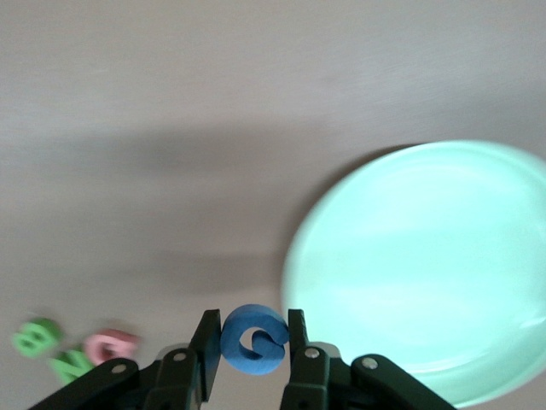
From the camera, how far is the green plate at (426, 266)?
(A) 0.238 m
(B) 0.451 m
A
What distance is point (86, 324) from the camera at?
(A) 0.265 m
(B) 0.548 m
A
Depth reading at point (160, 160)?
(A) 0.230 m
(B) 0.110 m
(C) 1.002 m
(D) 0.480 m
A
